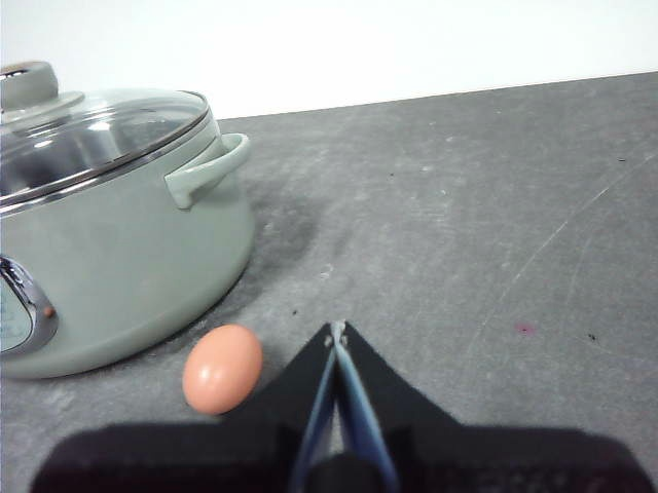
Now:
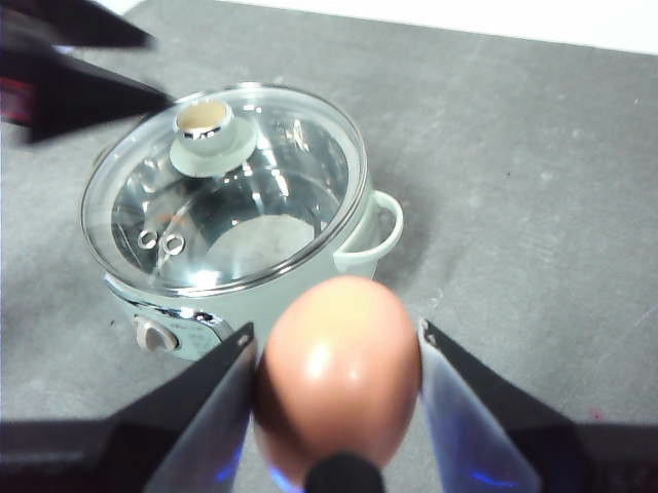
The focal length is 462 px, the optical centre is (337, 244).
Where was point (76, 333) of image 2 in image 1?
out of view
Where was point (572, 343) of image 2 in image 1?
[479, 274]
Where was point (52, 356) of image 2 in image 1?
out of view
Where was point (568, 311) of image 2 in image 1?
[469, 251]
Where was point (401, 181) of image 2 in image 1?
[286, 199]
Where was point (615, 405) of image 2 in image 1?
[542, 314]
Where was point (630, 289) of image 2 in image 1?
[529, 221]
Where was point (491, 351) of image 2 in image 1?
[391, 301]
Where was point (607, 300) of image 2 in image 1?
[507, 234]
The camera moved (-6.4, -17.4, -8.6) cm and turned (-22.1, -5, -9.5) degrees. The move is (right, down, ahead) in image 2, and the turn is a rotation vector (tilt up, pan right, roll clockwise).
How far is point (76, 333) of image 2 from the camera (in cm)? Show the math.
Match in image 1: out of view, so can't triangulate
Depth by eye ≈ 47.3 cm
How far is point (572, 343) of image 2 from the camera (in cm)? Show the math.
Match in image 1: (479, 274)
Lens distortion: small
Without the rotation = (479, 274) rotated by (22.1, 5, 9.5) degrees = (540, 118)
Parallax in y = 118 - 343 = -225 px
Pixels from centre = 118 - 244 = -126 px
Depth = (focal length * move down - pixels from centre * move ahead) / parallax = (462 * (-17.4) - (-126) * (-8.6)) / (-225) = (-8038.8 - 1083.6) / (-225) = -9122.4 / (-225) = 40.5 cm
